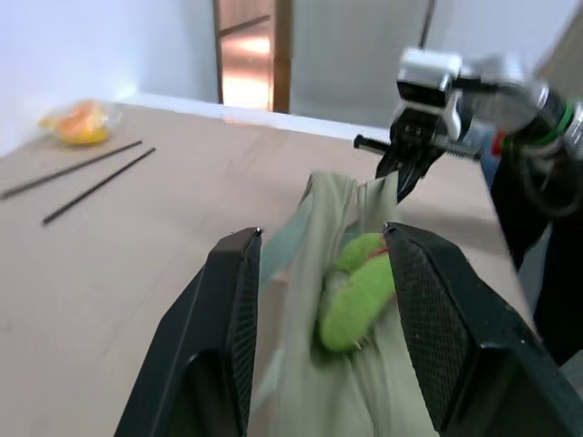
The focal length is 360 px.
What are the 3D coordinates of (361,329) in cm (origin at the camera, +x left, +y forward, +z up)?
(-4.5, 23.8, -7.3)

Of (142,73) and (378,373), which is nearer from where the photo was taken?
(378,373)

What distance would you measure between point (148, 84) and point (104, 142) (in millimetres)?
337

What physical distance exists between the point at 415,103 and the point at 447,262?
0.884 feet

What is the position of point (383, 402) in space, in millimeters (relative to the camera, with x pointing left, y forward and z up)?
(-66, 266, -137)

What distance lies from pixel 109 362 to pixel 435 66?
35.9cm

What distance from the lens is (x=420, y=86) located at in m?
0.286

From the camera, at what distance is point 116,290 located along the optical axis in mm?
359

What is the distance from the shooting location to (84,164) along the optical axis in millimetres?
552

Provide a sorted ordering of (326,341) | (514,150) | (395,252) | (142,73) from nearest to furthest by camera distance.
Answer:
(395,252), (326,341), (514,150), (142,73)

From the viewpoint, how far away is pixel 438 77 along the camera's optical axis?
27.7cm

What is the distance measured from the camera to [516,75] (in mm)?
301

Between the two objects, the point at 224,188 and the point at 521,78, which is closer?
the point at 521,78

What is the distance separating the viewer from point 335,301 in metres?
0.241

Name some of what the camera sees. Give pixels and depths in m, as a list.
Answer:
- keychain [356, 292]: 0.233 m

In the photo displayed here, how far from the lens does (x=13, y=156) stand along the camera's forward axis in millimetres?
557

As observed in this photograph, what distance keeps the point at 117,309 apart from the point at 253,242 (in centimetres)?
30.8

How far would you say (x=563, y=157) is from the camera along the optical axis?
381mm
